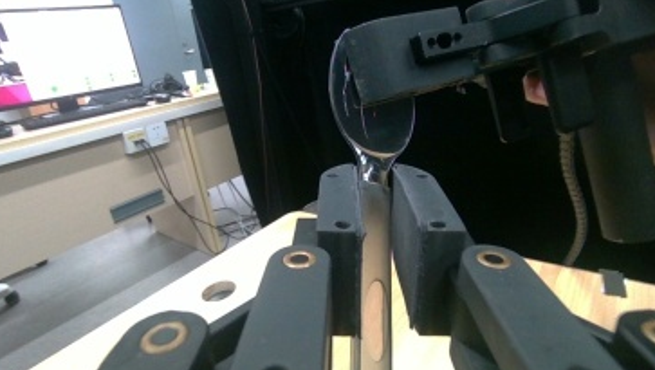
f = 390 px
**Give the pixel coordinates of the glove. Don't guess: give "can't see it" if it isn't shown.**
can't see it

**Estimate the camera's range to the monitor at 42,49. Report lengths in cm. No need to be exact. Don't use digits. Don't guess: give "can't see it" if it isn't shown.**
One hundred fifty-four centimetres.

